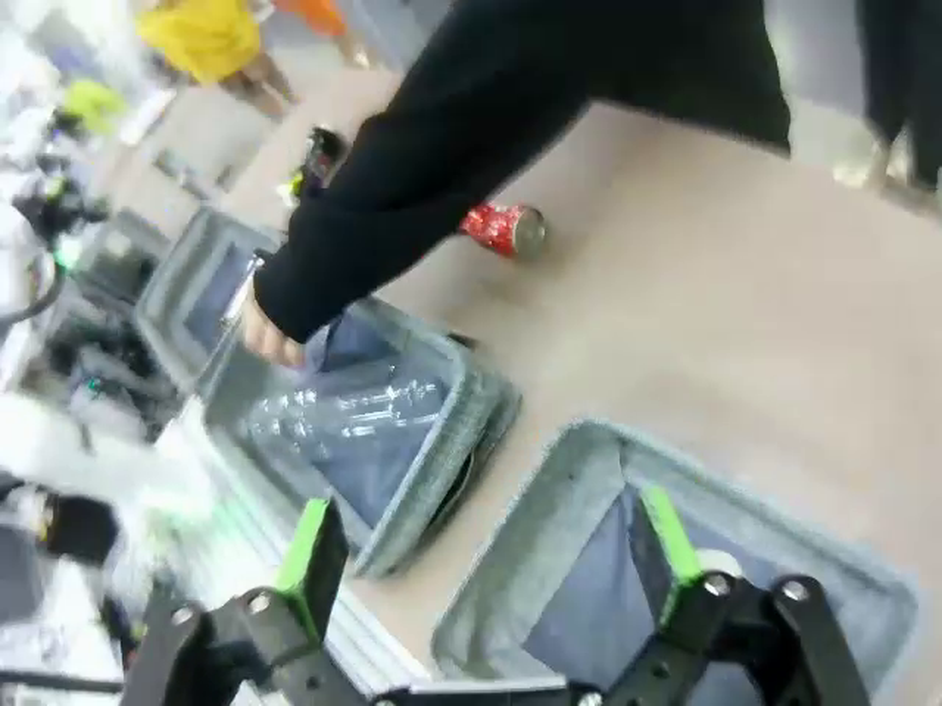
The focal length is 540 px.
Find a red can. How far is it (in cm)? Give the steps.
Location: (505, 231)
Endpoints: (499, 255), (507, 205)
Apparent size = sqrt((507 - 499)**2 + (255 - 205)**2) = 51 px
True size ~ 5.0 cm
Depth = focal length * true size / apparent size = 540 * 5.0 / 51 = 52.9 cm
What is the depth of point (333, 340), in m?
0.61
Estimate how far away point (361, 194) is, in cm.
39.0
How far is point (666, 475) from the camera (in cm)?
38.5
